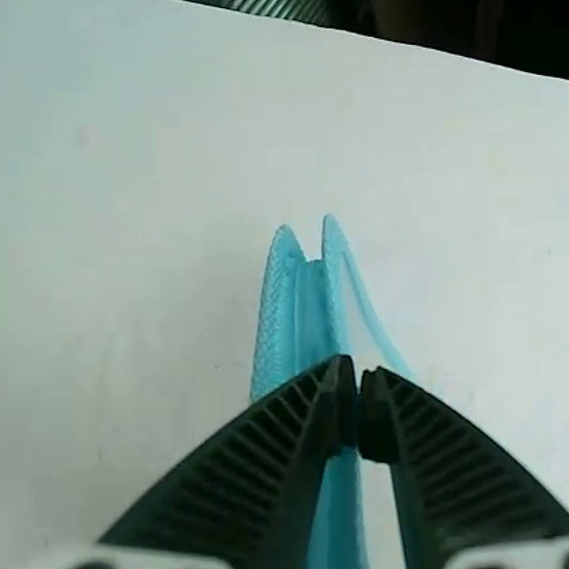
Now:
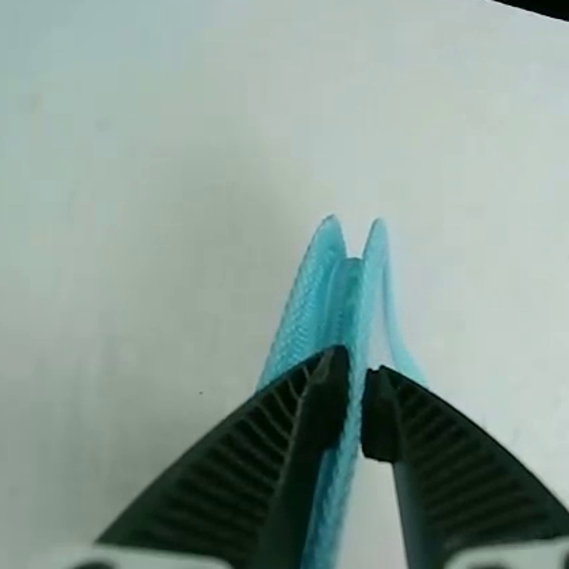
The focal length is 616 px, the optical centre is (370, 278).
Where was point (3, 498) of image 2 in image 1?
[21, 468]
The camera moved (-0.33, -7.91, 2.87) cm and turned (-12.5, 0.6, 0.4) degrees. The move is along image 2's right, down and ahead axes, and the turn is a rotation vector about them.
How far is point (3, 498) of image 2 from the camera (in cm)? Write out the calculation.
Match in image 1: (21, 468)
Lens distortion: small
Corrected for the turn = (21, 468) rotated by (12.5, -0.6, -0.4) degrees = (28, 331)
Disparity in y = 331 - 498 = -167 px
Pixels from centre = 331 - 278 = 53 px
Depth = (focal length * move down - pixels from centre * move ahead) / disparity = (616 * (-7.91) - 53 * 2.87) / (-167) = (-4872.56 - 152.11) / (-167) = -5024.67 / (-167) = 30.1 cm
